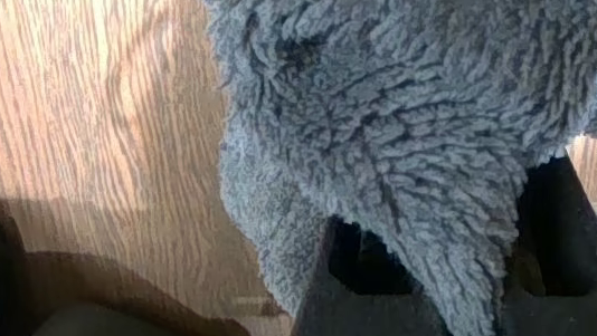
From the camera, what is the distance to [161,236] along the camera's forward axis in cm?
56.3

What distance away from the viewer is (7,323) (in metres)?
0.56

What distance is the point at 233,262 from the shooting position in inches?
22.40

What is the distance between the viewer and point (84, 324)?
1.707 feet

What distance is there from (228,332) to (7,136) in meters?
0.23

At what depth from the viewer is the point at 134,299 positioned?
0.60 metres

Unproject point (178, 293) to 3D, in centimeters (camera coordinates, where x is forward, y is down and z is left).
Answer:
(58.9, 9.6, 9.5)

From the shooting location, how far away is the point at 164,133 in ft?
1.70

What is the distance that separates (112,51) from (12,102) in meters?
0.09

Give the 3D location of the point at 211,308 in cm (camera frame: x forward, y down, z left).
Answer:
(59.4, 10.9, 6.9)

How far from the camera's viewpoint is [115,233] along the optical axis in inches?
22.31

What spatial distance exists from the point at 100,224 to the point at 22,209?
2.26 inches

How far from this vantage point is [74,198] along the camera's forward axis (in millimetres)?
554

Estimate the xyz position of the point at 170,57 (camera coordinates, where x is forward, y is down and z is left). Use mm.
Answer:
(488, -76, 87)

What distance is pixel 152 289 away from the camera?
0.59 meters

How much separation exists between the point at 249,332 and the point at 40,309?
0.546 feet
